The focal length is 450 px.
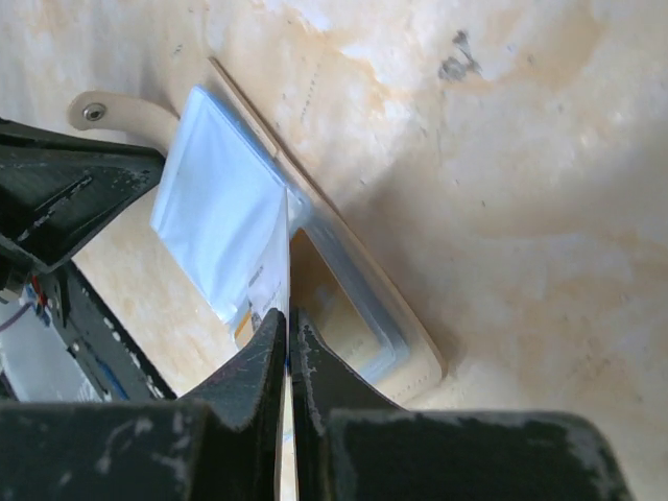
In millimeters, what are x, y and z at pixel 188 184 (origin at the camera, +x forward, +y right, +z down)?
(211, -70, -32)

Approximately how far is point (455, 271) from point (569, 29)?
6.9 cm

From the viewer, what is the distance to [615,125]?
10.5 centimetres

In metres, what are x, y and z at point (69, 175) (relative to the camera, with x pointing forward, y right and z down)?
(0.208, -0.128, -0.036)

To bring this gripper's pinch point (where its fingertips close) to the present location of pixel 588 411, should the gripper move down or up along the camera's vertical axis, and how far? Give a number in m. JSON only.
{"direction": "down", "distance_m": 0.022}

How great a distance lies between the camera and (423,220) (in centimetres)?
14.4

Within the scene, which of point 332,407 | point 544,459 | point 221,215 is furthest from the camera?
point 221,215

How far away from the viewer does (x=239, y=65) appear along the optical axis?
0.18 metres

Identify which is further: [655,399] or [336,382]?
[655,399]

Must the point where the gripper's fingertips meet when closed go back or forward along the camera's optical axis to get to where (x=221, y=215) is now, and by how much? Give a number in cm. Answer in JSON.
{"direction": "forward", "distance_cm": 5.3}

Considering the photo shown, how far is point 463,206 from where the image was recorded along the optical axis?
0.438 feet

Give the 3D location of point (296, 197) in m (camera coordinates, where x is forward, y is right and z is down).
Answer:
(0.173, -0.014, -0.020)

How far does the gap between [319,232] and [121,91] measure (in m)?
0.17

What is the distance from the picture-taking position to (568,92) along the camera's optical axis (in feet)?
0.36

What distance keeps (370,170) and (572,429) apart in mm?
125

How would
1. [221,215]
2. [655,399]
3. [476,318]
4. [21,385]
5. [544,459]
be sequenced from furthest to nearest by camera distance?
1. [21,385]
2. [221,215]
3. [476,318]
4. [655,399]
5. [544,459]

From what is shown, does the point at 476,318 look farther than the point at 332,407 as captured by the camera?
Yes

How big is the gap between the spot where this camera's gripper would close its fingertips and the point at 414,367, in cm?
4.7

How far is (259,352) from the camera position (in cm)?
10.0

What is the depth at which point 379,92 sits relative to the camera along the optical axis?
0.464 ft

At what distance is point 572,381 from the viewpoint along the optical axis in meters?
0.13

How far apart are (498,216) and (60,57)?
31.3 cm

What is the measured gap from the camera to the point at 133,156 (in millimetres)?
215

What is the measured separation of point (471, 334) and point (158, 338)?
0.24 meters

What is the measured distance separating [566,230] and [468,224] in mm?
26

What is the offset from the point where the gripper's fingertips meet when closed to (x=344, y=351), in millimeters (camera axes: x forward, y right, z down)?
(18, 18, 15)

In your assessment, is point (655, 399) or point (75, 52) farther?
point (75, 52)
